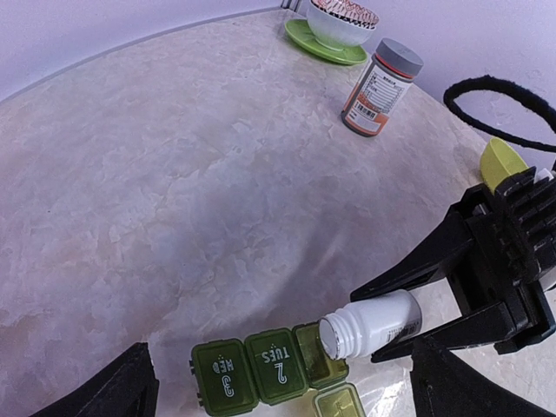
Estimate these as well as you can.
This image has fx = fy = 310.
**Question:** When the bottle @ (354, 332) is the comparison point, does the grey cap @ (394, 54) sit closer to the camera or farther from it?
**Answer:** farther

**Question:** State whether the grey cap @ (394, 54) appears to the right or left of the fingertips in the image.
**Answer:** right

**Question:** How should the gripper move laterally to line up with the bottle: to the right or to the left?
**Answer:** right

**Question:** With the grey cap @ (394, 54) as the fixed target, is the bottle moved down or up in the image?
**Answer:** up

